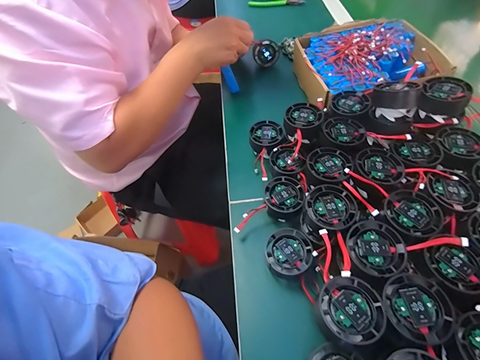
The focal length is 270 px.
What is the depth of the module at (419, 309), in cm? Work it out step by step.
Endpoints: (384, 309), (455, 309)
Real size: about 6.0 cm
Size in the image = 455 - 384 = 71 px
Distance from the camera = focal length * real size / size in the image = 270 * 6.0 / 71 = 22.8 cm
